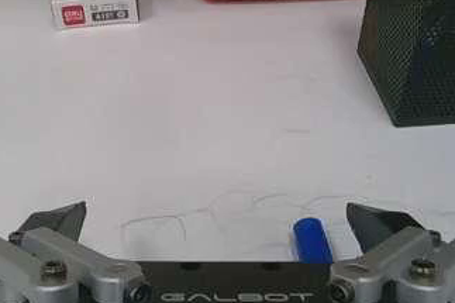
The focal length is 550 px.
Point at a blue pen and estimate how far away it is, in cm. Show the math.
Location: (310, 238)
Edges: (294, 245), (327, 239)
Span in the image = √((327 - 294)² + (245 - 239)²) = 34 px
Physical span ≈ 1.4 cm
Depth = focal length · physical span / span in the image = 550 · 1.4 / 34 = 22.6 cm
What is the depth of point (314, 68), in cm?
33.9
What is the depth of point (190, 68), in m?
0.34
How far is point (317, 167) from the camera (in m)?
0.28
